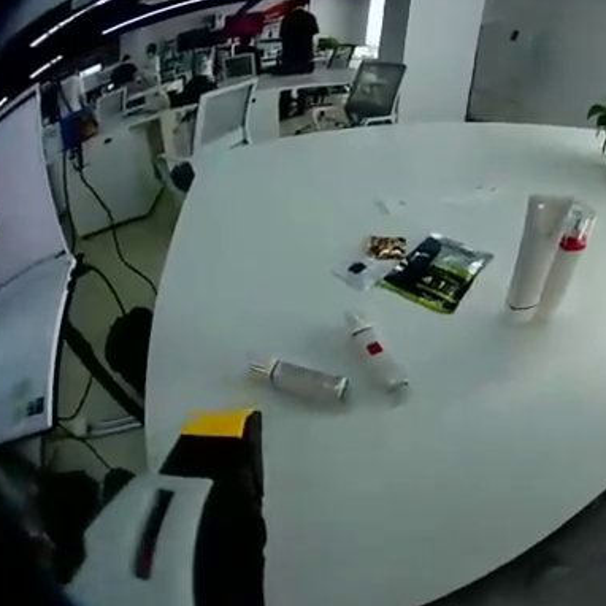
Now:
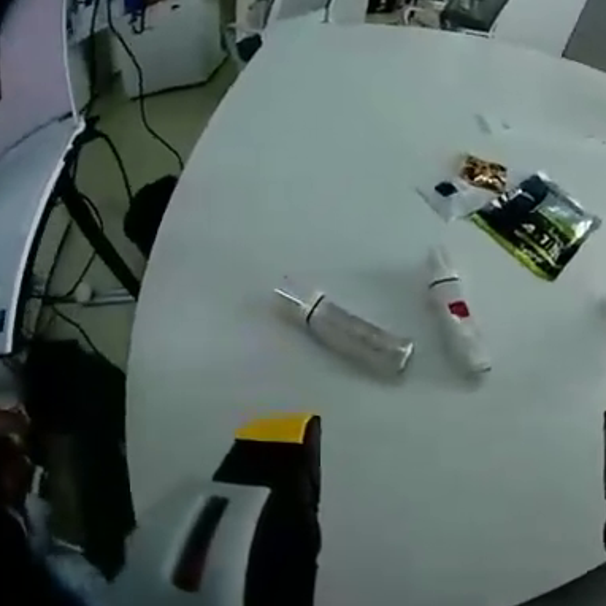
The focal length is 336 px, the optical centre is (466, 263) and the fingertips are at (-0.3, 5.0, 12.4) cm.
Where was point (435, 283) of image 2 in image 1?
[355, 333]
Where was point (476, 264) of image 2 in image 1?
[388, 316]
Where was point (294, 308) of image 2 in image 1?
[260, 374]
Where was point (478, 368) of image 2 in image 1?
[394, 386]
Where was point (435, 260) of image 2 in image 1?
[352, 318]
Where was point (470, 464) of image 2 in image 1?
[408, 459]
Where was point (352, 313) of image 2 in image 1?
[299, 366]
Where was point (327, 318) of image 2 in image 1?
[283, 374]
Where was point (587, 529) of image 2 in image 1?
[524, 499]
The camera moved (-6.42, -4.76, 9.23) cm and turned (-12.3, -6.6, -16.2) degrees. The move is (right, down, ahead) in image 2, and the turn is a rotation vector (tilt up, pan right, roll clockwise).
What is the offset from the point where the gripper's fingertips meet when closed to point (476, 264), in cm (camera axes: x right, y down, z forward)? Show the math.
Match in image 1: (388, 316)
Lens distortion: too large to triangulate
Depth by eye ≈ 33.9 cm
Right of the camera = (x - centre x) × depth / focal length = (476 - 466) × 33.9 / 336 = 1.0 cm
Down from the camera = (y - centre y) × depth / focal length = (264 - 263) × 33.9 / 336 = 0.1 cm
Offset = (right, down, depth) - fingertips = (1.0, 0.1, 33.9) - (-0.3, 5.0, 12.4) = (1.3, -4.9, 21.5) cm
Would the fingertips close on that exact spot? no
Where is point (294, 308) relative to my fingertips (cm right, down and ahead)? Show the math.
Match in image 1: (260, 374)
Lens distortion: too large to triangulate
Depth by eye ≈ 25.9 cm
Right of the camera ≈ -14.8 cm
Down from the camera ≈ 3.9 cm
Offset = (right, down, depth) - fingertips = (-14.8, 3.9, 25.9) - (-0.3, 5.0, 12.4) = (-14.5, -1.1, 13.5) cm
Would the fingertips close on that exact spot? no
